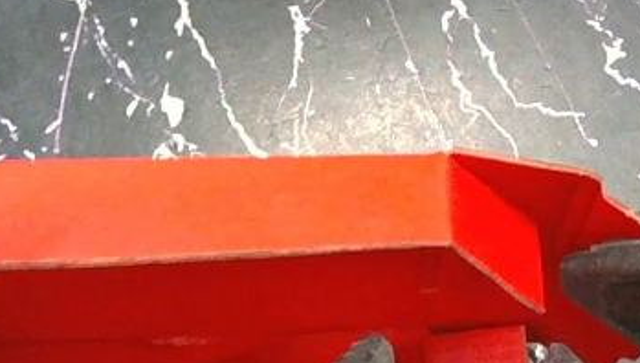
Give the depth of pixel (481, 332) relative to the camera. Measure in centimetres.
20.2 cm
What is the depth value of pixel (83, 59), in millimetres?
246 mm
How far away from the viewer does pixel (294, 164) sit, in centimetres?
14.4 cm
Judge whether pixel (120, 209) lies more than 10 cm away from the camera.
yes
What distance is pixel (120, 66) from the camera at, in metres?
0.245 m
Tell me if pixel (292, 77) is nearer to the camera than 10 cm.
no
